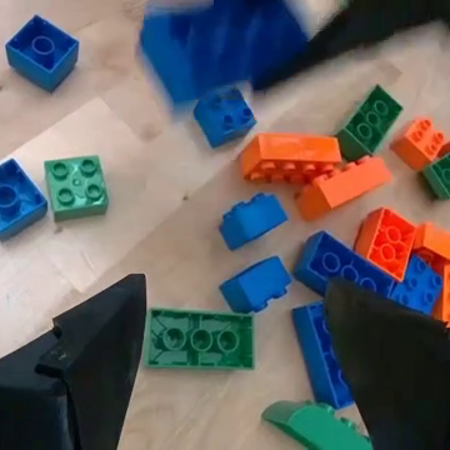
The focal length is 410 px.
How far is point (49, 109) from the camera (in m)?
0.264
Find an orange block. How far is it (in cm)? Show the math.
Location: (284, 156)
Edge pixels: (240, 156), (340, 160)
Size in pixels = √((340 − 240)² + (160 − 156)²) = 100 px
Actual size ≈ 7.2 cm
Depth = focal length × actual size / size in pixels = 410 × 7.2 / 100 = 29.5 cm
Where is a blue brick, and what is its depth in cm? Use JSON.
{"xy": [9, 201], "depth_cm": 23.0}
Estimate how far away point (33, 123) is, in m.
0.258
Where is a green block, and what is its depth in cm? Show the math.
Location: (198, 339)
Edge pixels: (199, 368), (201, 311)
Size in pixels = √((201 − 199)² + (368 − 311)²) = 57 px
Actual size ≈ 3.2 cm
Depth = focal length × actual size / size in pixels = 410 × 3.2 / 57 = 23.0 cm
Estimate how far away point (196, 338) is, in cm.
23.8
